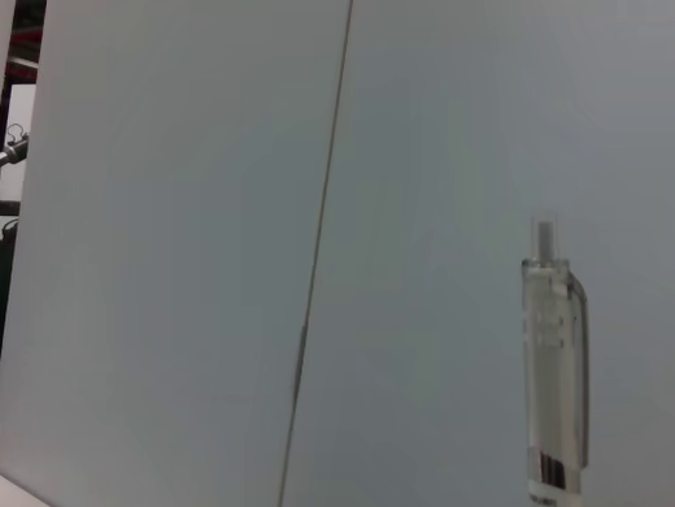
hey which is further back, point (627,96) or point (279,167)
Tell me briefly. Depth comparison of point (627,96) and point (279,167): the farther is point (279,167).
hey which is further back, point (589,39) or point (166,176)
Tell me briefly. Depth comparison of point (589,39) and point (166,176): the farther is point (166,176).
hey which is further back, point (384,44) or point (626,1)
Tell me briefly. Depth comparison of point (384,44) and point (626,1): the farther is point (384,44).
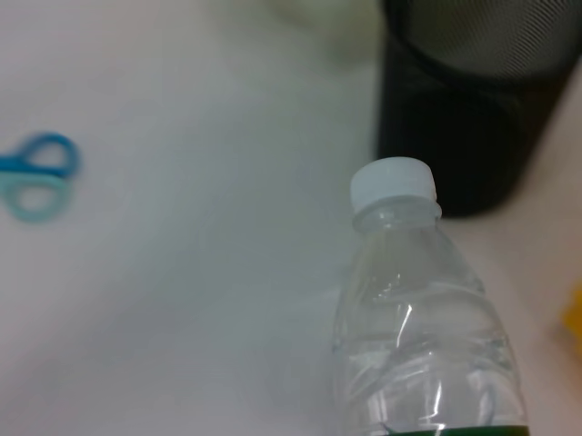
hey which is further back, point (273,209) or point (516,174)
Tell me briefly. Depth comparison of point (273,209) and point (516,174): the farther is point (273,209).
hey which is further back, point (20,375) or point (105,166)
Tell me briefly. Depth comparison of point (20,375) and point (105,166): the farther is point (105,166).
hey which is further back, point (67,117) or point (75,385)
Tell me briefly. Depth comparison of point (67,117) and point (75,385): the farther is point (67,117).
